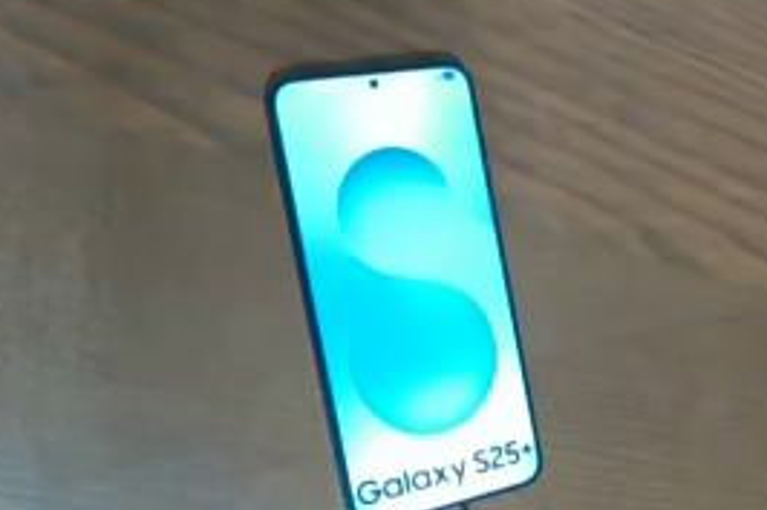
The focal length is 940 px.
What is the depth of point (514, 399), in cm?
34.6
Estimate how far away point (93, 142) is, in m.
0.295
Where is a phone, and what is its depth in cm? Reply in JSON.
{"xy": [376, 119], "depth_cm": 32.5}
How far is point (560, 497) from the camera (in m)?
0.364
